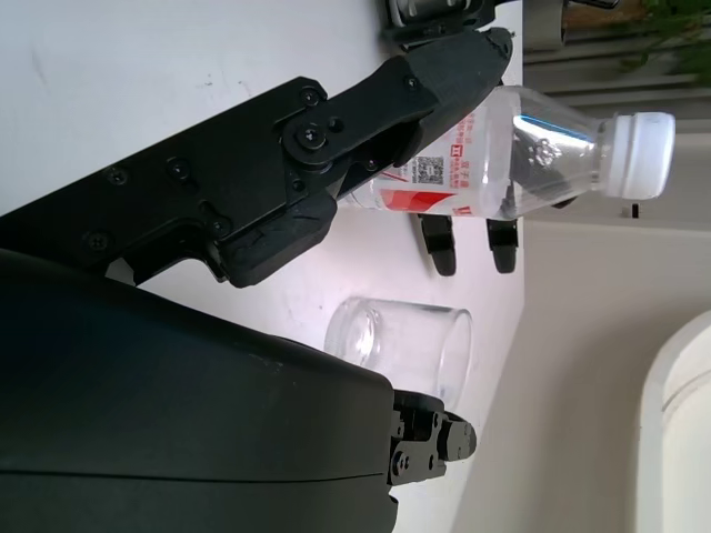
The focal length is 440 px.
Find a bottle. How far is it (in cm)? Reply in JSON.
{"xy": [524, 154], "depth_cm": 15.4}
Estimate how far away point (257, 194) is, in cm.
7.4
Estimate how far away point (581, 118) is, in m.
0.15
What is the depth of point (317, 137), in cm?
7.8
